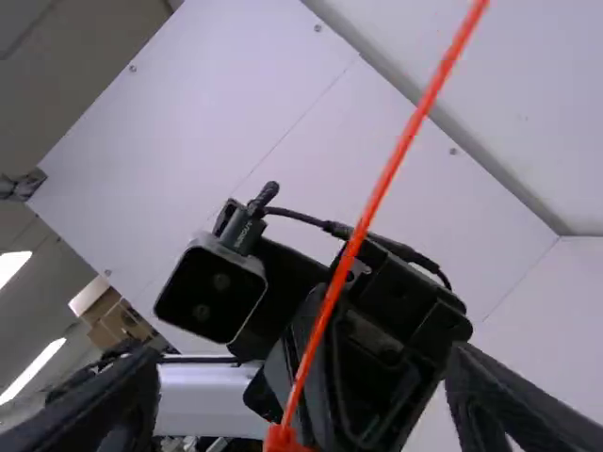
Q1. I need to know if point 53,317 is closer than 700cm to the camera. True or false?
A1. True

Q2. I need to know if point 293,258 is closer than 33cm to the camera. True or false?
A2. True

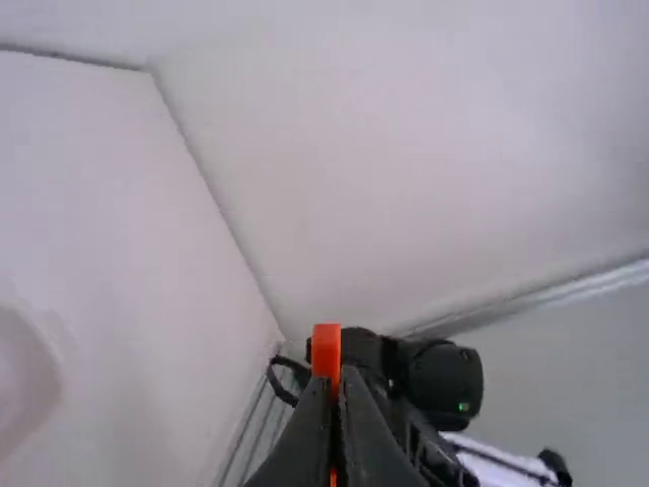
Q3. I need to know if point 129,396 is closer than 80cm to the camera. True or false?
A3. True

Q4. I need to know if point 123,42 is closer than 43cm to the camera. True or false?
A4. False

